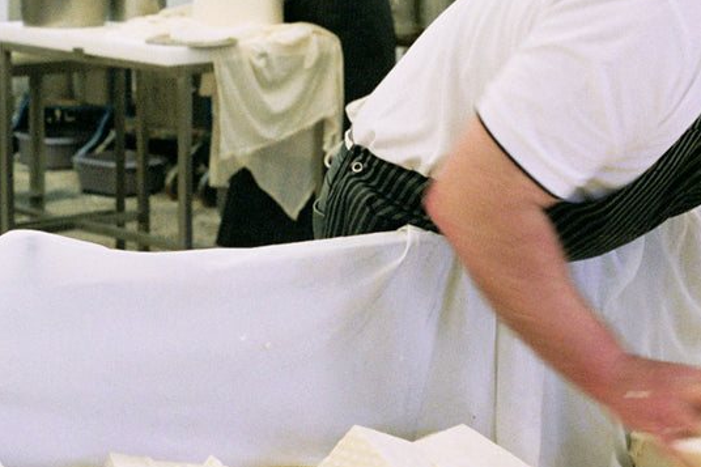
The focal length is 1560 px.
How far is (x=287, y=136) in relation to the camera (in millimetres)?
4240

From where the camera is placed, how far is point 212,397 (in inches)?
75.1

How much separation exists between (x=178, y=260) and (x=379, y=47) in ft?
8.30

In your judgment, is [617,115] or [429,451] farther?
[429,451]

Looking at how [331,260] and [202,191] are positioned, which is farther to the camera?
[202,191]

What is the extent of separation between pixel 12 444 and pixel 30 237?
24 cm

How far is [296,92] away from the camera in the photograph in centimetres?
422

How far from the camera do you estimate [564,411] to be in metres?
2.18

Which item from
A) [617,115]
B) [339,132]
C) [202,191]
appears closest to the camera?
[617,115]

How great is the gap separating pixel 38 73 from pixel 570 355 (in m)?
3.45

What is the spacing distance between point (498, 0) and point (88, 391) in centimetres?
66

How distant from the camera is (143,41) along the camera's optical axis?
420cm

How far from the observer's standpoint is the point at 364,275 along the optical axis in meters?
1.96

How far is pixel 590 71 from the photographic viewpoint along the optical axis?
1.54 m

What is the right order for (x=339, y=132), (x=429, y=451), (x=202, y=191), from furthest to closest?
(x=202, y=191) > (x=339, y=132) > (x=429, y=451)

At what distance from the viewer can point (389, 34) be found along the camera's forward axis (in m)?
4.33

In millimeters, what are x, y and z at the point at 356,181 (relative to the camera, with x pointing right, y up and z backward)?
(8, 69, -2066)

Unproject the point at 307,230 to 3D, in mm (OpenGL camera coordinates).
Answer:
(-124, 8, -4557)

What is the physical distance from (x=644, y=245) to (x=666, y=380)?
26.1 inches

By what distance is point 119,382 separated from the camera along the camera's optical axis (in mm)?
1841

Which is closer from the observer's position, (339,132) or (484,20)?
(484,20)

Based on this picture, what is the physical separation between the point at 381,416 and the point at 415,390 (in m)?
0.06

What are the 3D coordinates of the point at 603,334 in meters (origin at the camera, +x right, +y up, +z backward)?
(0.26, -0.10, -1.59)
